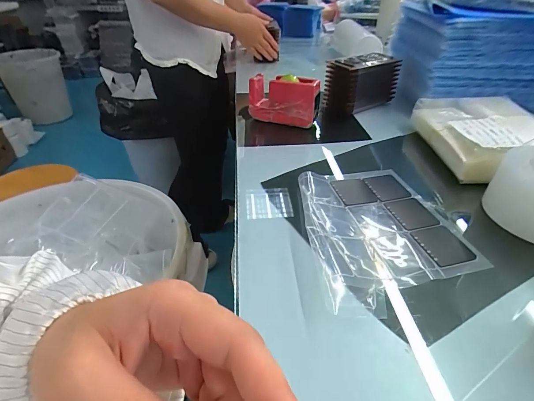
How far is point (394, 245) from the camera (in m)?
0.385
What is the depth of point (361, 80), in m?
0.636
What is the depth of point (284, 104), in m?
0.590
